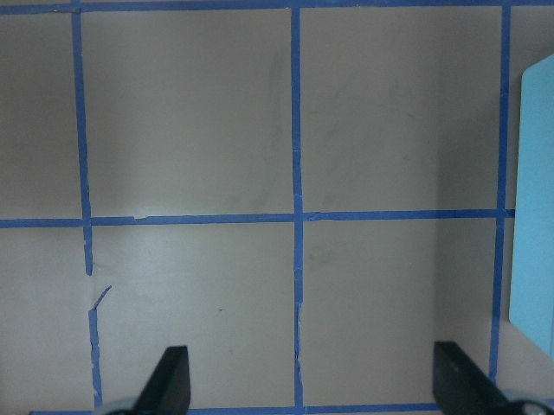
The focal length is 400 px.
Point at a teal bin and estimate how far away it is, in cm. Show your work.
Position in the image: (537, 199)
Endpoints: (531, 66), (531, 341)
Apparent size = 341 - 66 = 275 px
Physical size ~ 29.9 cm
Distance from the camera = focal length * physical size / apparent size = 400 * 29.9 / 275 = 43.5 cm
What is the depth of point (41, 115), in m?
0.45
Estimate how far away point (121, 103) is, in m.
0.45
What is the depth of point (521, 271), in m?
0.45
